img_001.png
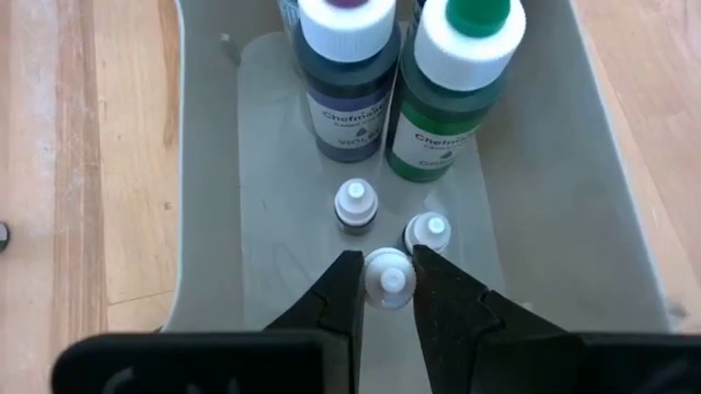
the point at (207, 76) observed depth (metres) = 0.154
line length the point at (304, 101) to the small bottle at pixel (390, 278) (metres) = 0.126
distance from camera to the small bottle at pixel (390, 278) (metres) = 0.092
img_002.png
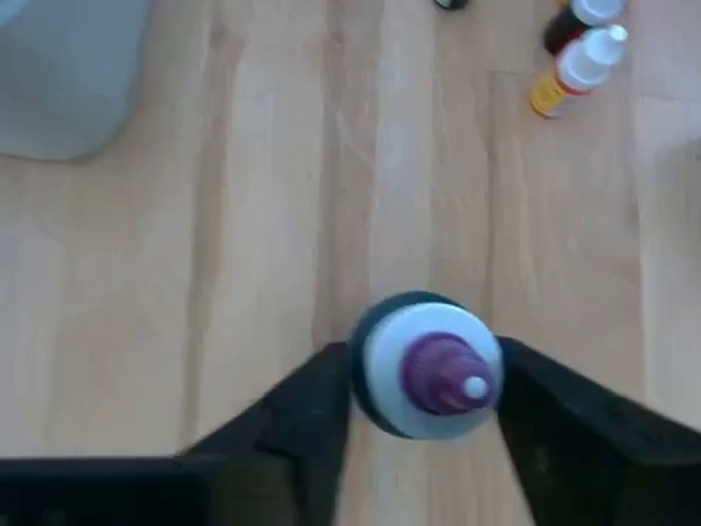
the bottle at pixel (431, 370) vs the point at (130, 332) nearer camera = bottle at pixel (431, 370)
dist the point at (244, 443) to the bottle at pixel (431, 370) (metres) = 0.037
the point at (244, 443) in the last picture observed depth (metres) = 0.062
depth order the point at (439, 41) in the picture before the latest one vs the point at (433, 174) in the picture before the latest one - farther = point at (433, 174) in the picture before the latest one
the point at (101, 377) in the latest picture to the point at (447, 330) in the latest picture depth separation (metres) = 0.089
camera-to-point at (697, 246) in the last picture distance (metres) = 0.208
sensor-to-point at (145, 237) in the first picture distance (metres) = 0.171
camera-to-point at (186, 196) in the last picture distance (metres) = 0.192
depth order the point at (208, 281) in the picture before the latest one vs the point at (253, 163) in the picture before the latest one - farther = point at (253, 163) in the picture before the latest one
